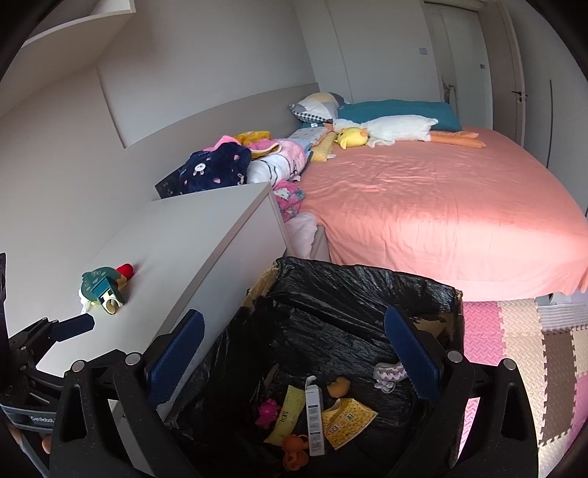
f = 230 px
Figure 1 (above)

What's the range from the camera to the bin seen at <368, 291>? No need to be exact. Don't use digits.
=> Thirty-four centimetres.
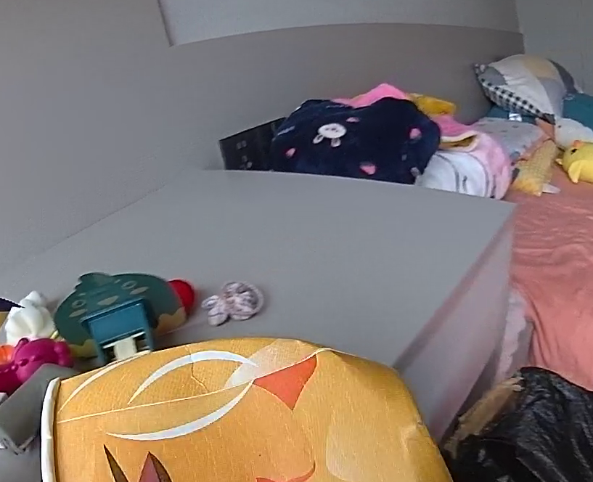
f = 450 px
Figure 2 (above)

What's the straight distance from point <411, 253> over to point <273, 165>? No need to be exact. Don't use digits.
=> Forty-six centimetres.
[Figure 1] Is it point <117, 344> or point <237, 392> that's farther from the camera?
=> Point <237, 392>.
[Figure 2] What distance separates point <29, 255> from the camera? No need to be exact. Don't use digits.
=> Fifty-two centimetres.
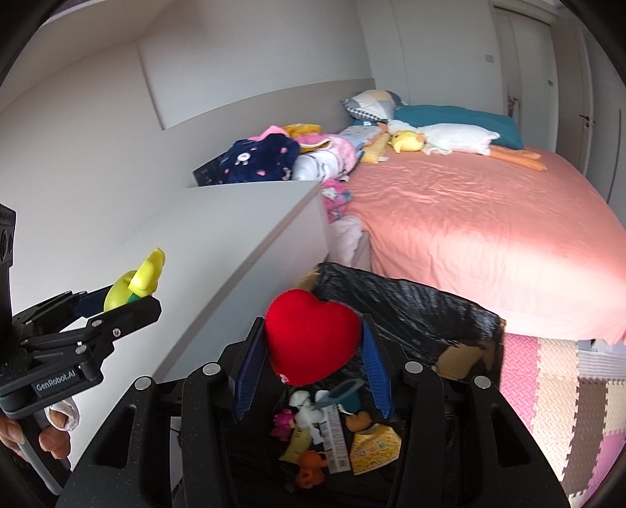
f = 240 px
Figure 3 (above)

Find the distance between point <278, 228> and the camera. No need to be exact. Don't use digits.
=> Thirty-seven centimetres.
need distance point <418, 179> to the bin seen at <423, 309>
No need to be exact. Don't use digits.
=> Eighty-five centimetres.
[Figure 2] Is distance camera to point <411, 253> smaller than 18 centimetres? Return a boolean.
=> False
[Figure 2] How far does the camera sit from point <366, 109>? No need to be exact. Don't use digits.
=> Seventy centimetres.
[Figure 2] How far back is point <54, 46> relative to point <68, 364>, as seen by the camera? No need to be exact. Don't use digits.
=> Twenty-four centimetres.
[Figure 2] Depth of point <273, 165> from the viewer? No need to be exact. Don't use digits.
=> Seventy-seven centimetres.
